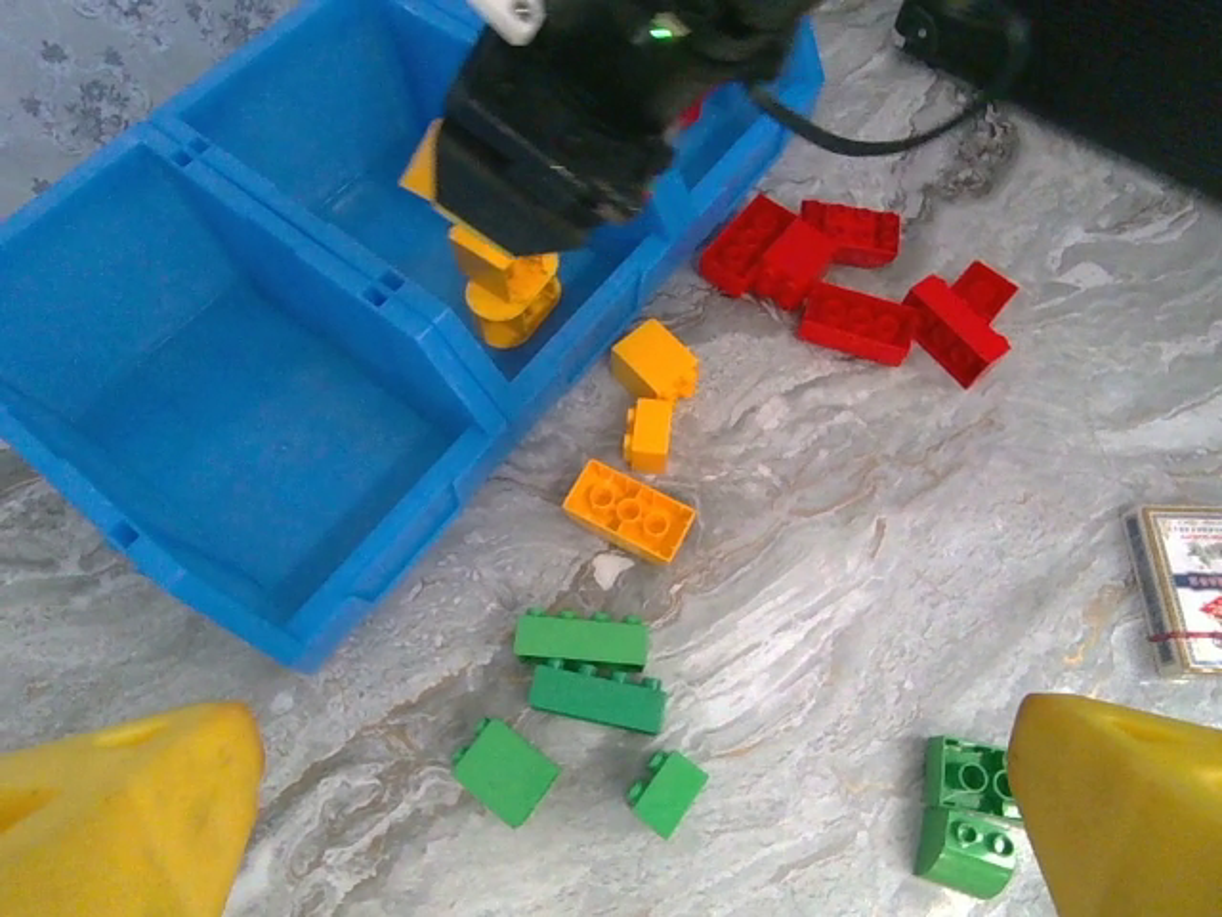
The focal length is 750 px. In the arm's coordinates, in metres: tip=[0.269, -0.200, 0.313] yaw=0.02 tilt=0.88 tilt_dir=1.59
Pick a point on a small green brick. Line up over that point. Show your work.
Small green brick: at (579, 692)
Where the gripper would land: (633, 787)
Gap right in the picture ≈ -0.025 m
Gap up in the picture ≈ 0.042 m
Picture right, in the arm's axes = (cos(yaw), sin(yaw)) = (cos(0.02), sin(0.02)) = (1.000, 0.020)
Picture up, in the arm's axes = (-sin(yaw), cos(yaw)) = (-0.020, 1.000)
Move = gap right × picture right + gap up × picture up = -0.025 × (1.000, 0.020) + 0.042 × (-0.020, 1.000) = (-0.026, 0.042) m
Target = tip + move = (0.269, -0.200) + (-0.026, 0.042) = (0.243, -0.158) m
Distance to move = √((-0.026)² + 0.042²) = 0.049 m
Lined up to begin with (within 0.02 m)? 0.049 ≥ 0.02, so no
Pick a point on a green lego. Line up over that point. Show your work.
Green lego: at (503, 768)
Where the gripper would land: (633, 787)
Gap right in the picture ≈ -0.059 m
Gap up in the picture ≈ 0.008 m
Picture right, in the arm's axes = (cos(yaw), sin(yaw)) = (cos(0.02), sin(0.02)) = (1.000, 0.020)
Picture up, in the arm's axes = (-sin(yaw), cos(yaw)) = (-0.020, 1.000)
Move = gap right × picture right + gap up × picture up = -0.059 × (1.000, 0.020) + 0.008 × (-0.020, 1.000) = (-0.059, 0.007) m
Target = tip + move = (0.269, -0.200) + (-0.059, 0.007) = (0.210, -0.193) m
Distance to move = √((-0.059)² + 0.007²) = 0.059 m
Lined up to begin with (within 0.02 m)? 0.059 ≥ 0.02, so no
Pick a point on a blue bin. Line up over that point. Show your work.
Blue bin: at (249, 371)
Where the gripper would land: (633, 787)
Gap right in the picture ≈ -0.229 m
Gap up in the picture ≈ 0.229 m
Picture right, in the arm's axes = (cos(yaw), sin(yaw)) = (cos(0.02), sin(0.02)) = (1.000, 0.020)
Picture up, in the arm's axes = (-sin(yaw), cos(yaw)) = (-0.020, 1.000)
Move = gap right × picture right + gap up × picture up = -0.229 × (1.000, 0.020) + 0.229 × (-0.020, 1.000) = (-0.234, 0.224) m
Target = tip + move = (0.269, -0.200) + (-0.234, 0.224) = (0.035, 0.024) m
Distance to move = √((-0.234)² + 0.224²) = 0.324 m
Lined up to begin with (within 0.02 m)? 0.324 ≥ 0.02, so no
